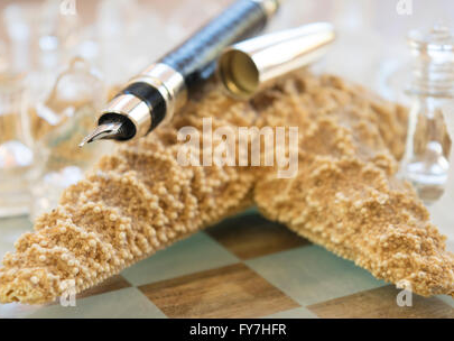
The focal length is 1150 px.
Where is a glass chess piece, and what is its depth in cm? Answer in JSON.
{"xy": [427, 108], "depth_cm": 37.5}
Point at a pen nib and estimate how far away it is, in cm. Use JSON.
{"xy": [102, 132], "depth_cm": 32.8}
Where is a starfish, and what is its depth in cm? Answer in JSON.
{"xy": [207, 195], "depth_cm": 35.5}
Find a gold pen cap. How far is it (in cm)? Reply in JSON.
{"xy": [271, 56], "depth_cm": 37.4}
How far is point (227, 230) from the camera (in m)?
0.375
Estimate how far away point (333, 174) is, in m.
0.350
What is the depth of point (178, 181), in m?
0.343
